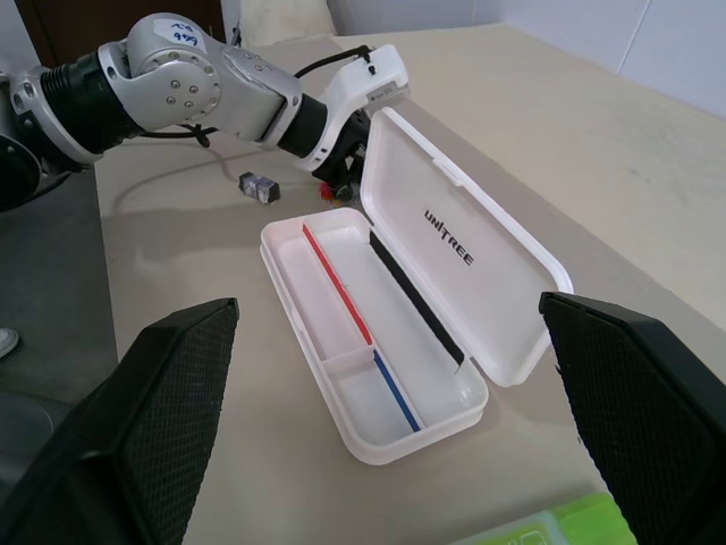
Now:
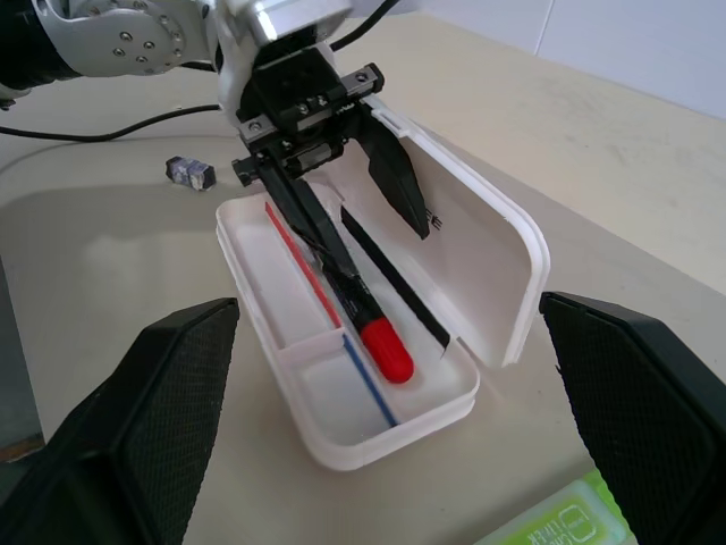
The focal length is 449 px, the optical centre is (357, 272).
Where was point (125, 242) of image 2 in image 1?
[198, 246]
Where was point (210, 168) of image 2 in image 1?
[275, 185]
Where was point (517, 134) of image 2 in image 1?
[575, 164]
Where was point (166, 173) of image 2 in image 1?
[239, 186]
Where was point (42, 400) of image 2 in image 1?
hidden
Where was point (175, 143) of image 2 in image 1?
[249, 155]
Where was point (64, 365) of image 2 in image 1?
hidden
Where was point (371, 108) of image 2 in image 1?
moved
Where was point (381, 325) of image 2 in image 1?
moved
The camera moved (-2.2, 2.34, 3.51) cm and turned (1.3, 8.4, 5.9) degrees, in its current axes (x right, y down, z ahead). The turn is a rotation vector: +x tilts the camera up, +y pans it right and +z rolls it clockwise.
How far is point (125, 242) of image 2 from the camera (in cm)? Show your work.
Same point in image 1: (198, 246)
Lens distortion: small
Without the rotation = (198, 246) rotated by (-1.3, -8.4, -5.9) degrees = (118, 276)
Parallax in y = 276 - 242 = 34 px
Pixels from centre = 276 - 272 = 4 px
Depth = (focal length · move down - pixels from centre · move ahead) / parallax = (449 · 2.34 - 4 · 3.51) / 34 = (1050.66 - 14.04) / 34 = 1036.62 / 34 = 30.5 cm
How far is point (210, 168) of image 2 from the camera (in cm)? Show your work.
Same point in image 1: (275, 185)
Lens distortion: small
Without the rotation = (275, 185) rotated by (-1.3, -8.4, -5.9) degrees = (197, 205)
Parallax in y = 205 - 168 = 37 px
Pixels from centre = 205 - 272 = -67 px
Depth = (focal length · move down - pixels from centre · move ahead) / parallax = (449 · 2.34 - (-67) · 3.51) / 37 = (1050.66 - (-235.17)) / 37 = 1285.83 / 37 = 34.8 cm
